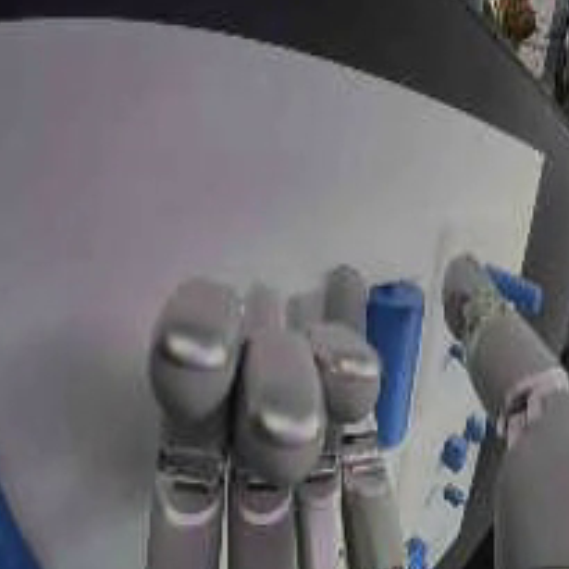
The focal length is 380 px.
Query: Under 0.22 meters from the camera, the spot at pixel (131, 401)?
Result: yes
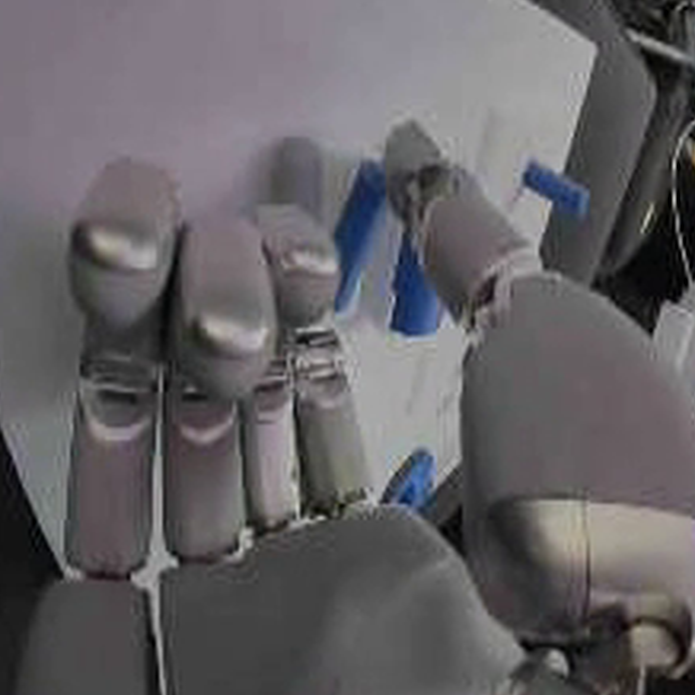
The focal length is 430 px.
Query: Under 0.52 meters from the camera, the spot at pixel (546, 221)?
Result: yes
